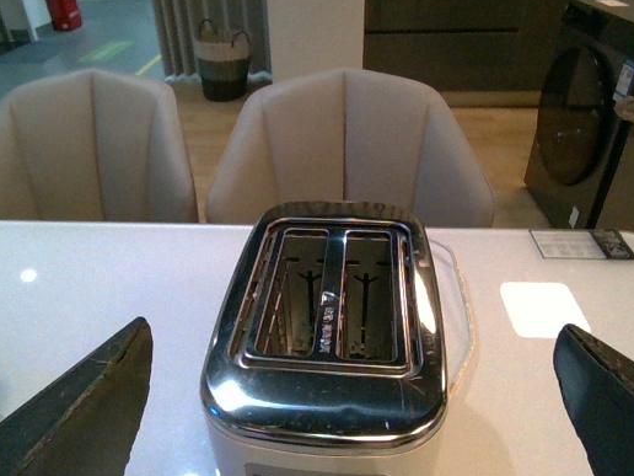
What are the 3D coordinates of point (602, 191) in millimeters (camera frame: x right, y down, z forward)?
(1024, -168, 1748)

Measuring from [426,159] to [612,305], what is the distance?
15.40 inches

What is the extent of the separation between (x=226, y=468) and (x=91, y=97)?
34.08 inches

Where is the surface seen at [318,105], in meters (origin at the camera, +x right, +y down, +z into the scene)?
(0.003, -0.245, 0.899)

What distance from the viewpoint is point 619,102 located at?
5.236ft

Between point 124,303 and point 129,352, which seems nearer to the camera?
point 129,352

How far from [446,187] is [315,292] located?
486 millimetres

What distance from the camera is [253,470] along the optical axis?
290 millimetres

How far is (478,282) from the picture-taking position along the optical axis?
0.66 metres

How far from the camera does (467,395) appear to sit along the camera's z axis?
0.51 m

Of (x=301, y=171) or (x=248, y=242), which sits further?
(x=301, y=171)

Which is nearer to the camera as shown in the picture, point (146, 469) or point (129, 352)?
point (129, 352)

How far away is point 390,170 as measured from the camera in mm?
915

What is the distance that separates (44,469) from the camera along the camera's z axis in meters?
0.07

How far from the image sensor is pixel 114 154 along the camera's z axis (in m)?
0.96

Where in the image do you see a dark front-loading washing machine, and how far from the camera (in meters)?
(607,112), 1.690 meters

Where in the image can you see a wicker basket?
(223, 57)

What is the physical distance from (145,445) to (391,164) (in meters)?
0.63

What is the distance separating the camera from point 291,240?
43.4 cm
